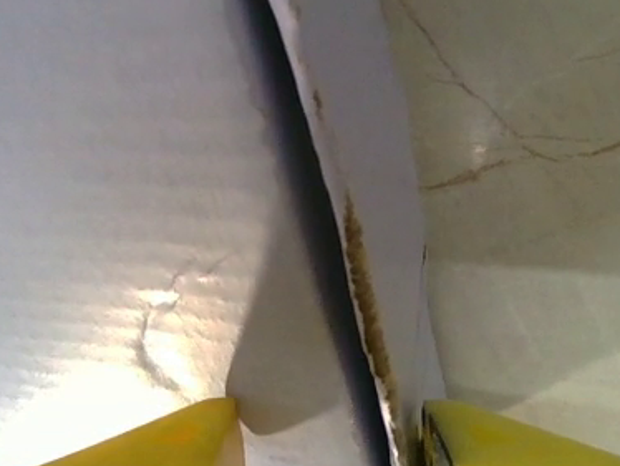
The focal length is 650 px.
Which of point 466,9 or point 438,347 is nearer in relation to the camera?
point 466,9

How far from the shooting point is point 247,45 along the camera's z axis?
6.8 centimetres

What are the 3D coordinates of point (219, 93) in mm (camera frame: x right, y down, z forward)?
(-10, -16, 72)

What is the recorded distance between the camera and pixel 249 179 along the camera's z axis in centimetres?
7.7

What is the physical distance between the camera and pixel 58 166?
85 millimetres

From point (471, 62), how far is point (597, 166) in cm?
2.3

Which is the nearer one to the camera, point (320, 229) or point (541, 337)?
point (320, 229)

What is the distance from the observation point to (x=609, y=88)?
83mm

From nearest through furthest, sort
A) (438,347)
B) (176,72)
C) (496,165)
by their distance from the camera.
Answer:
(176,72), (496,165), (438,347)

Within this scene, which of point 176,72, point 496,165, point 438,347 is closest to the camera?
point 176,72

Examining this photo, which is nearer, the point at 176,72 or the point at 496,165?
the point at 176,72

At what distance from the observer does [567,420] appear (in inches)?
4.86

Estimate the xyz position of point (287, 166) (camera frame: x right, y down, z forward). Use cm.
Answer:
(-0.3, -0.8, 7.5)

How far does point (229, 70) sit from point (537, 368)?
0.080 m

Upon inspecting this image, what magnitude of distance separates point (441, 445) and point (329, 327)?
2.0 centimetres

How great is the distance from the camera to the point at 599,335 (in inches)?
4.28

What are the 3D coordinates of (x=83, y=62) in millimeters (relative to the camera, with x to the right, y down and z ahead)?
(-27, -20, 75)

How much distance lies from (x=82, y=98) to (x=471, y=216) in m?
0.060

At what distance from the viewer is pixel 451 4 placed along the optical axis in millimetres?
82

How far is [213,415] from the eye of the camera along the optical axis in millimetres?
86

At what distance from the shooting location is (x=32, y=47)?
7.7cm
